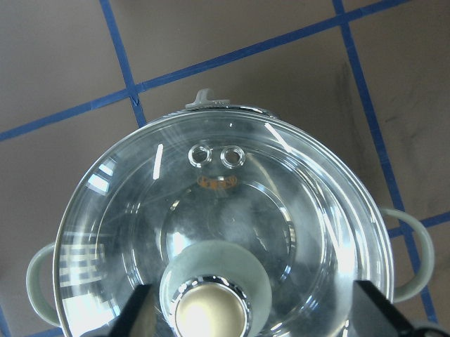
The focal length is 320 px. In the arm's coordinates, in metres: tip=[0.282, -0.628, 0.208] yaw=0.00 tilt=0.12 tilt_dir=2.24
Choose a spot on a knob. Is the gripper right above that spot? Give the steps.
Knob: at (211, 312)
Spot straight below the gripper: (251, 269)
Error right in the image ~ -0.021 m
Error up in the image ~ -0.014 m
Image right, in the arm's axes = (cos(yaw), sin(yaw)) = (cos(0.00), sin(0.00)) = (1.000, 0.000)
Image up, in the arm's axes = (-sin(yaw), cos(yaw)) = (0.000, 1.000)
Move = error right * image right + error up * image up = -0.021 * (1.000, 0.000) + (-0.014) * (0.000, 1.000) = (-0.021, -0.014) m
New position = tip + move = (0.282, -0.628) + (-0.021, -0.014) = (0.261, -0.642) m
Length of the move = sqrt((-0.021)**2 + (-0.014)**2) = 0.025 m
Lined up (within 0.02 m)? 0.025 >= 0.02, so no
